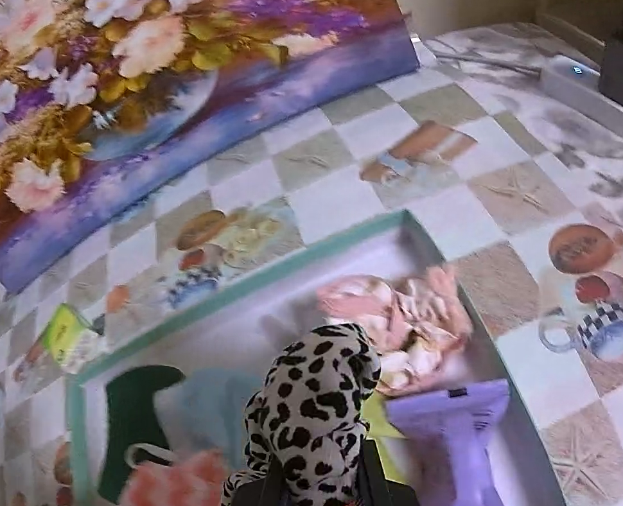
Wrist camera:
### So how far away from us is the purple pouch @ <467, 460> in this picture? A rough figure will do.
14 cm

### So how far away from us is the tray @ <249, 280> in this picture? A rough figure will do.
26 cm

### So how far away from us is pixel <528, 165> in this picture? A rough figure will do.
28 cm

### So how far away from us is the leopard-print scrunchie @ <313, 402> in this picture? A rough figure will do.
10 cm

